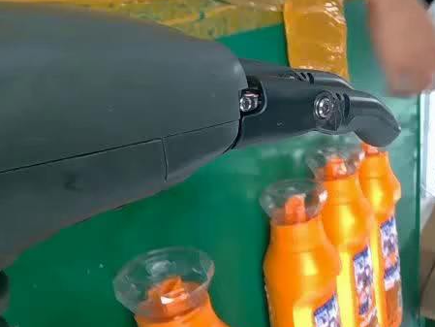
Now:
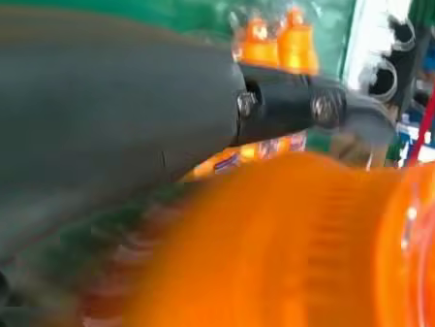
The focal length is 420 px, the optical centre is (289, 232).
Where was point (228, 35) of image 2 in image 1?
[309, 178]
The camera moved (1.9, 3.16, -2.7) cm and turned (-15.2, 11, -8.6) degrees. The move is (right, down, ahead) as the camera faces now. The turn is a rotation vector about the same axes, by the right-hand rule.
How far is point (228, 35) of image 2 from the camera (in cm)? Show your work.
In image 1: (309, 178)
Lens distortion: small
Without the rotation = (309, 178) rotated by (15.2, -11, 8.6) degrees = (244, 55)
Parallax in y = 55 − 35 = 20 px
Pixels from centre = 55 − 232 = -177 px
Depth = (focal length × move down − pixels from centre × move ahead) / parallax = (420 × 3.16 − (-177) × (-2.7)) / 20 = (1327.2 − 477.9) / 20 = 849.3 / 20 = 42.5 cm
